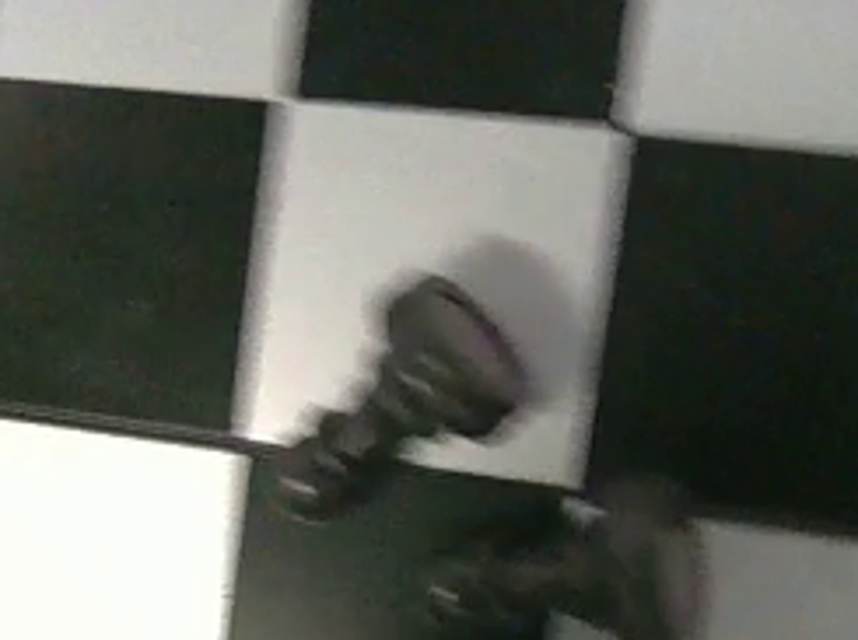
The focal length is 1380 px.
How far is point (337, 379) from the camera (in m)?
0.127
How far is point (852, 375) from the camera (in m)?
0.117
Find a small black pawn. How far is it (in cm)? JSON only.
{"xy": [453, 372], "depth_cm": 11.5}
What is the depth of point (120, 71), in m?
0.130
